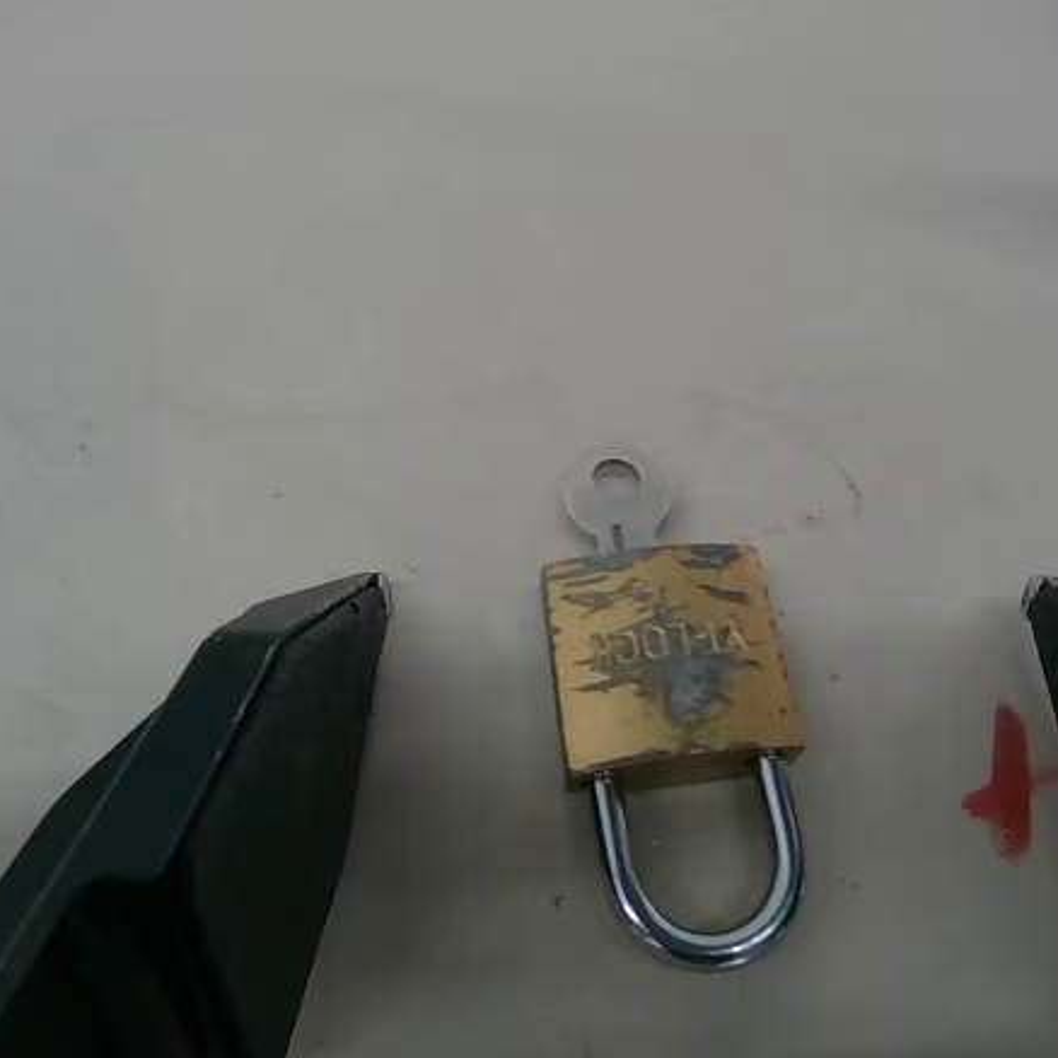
Question: What's the distance to the small red scrap from the camera position? [cm]
Answer: About 10.1 cm

Question: What's the distance to the key from the camera position? [cm]
Answer: About 11.4 cm

Question: What's the distance to the brass padlock from the camera position? [cm]
Answer: About 9.4 cm

Question: What's the actual width across the brass padlock? [cm]
Answer: About 2.3 cm

